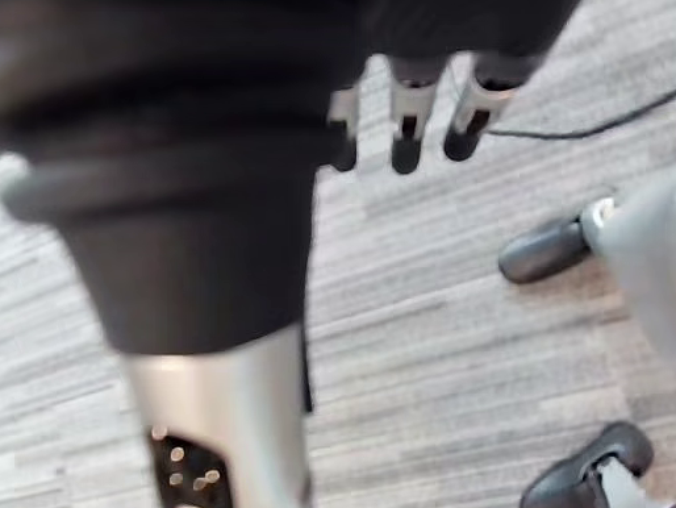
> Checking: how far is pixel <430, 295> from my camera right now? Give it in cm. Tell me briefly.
The distance from the camera to pixel <430, 295> is 57.4 cm.
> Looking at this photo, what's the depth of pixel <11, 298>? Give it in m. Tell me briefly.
Pixel <11, 298> sits 0.839 m from the camera.
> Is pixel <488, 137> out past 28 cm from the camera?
yes
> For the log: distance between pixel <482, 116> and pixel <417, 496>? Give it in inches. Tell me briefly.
The direct distance between pixel <482, 116> and pixel <417, 496> works out to 21.8 in.
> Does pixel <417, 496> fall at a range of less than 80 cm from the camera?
yes
